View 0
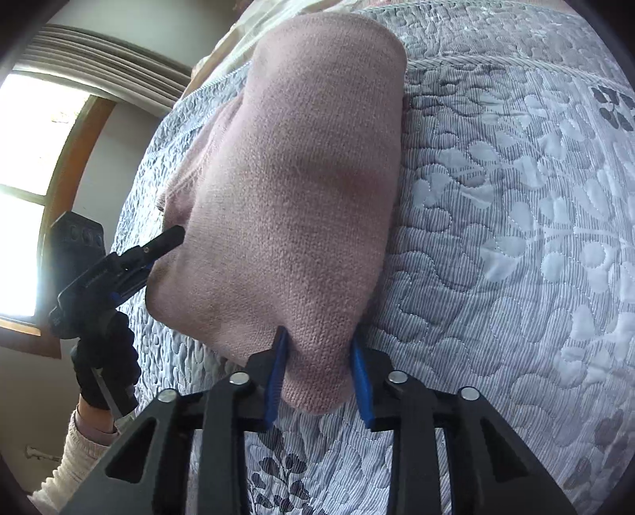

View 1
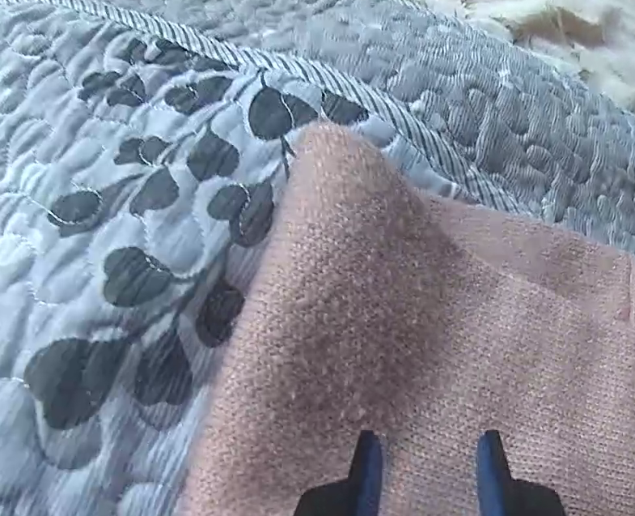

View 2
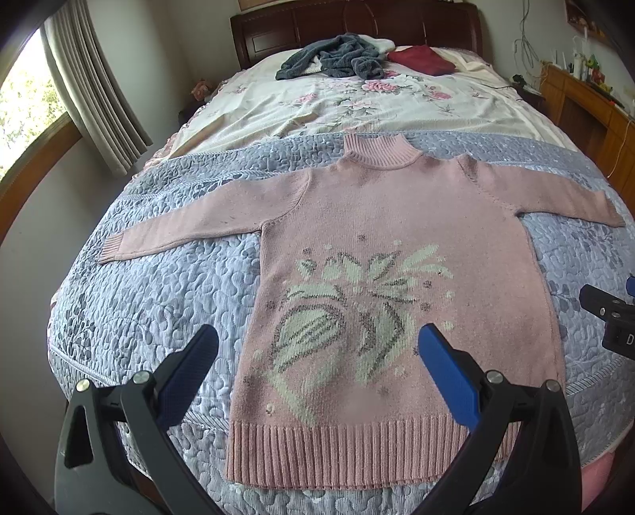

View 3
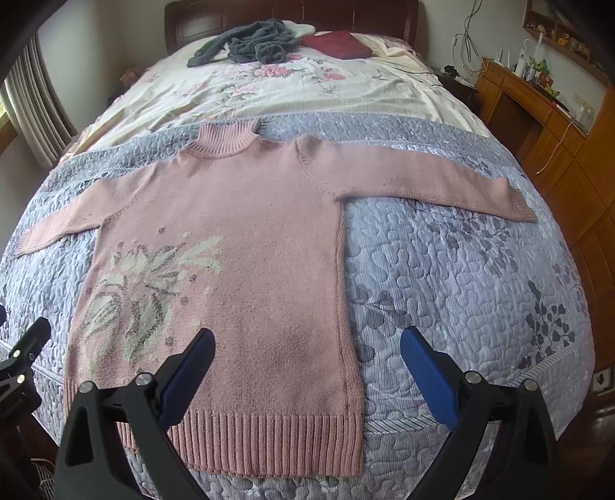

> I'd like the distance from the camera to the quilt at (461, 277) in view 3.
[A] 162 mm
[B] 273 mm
B
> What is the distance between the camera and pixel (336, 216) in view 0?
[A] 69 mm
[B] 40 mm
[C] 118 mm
C
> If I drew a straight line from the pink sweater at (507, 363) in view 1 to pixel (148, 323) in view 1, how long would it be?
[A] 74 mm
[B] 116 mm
B
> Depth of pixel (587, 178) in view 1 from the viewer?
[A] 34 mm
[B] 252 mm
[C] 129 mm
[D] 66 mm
B
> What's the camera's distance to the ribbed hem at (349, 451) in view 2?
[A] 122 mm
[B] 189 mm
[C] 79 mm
B
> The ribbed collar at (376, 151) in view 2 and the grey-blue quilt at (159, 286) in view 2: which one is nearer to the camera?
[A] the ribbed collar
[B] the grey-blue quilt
B
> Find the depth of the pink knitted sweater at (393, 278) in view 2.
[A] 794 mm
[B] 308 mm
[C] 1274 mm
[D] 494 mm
B
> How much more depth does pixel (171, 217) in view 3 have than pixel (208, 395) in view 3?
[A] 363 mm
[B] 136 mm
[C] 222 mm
B
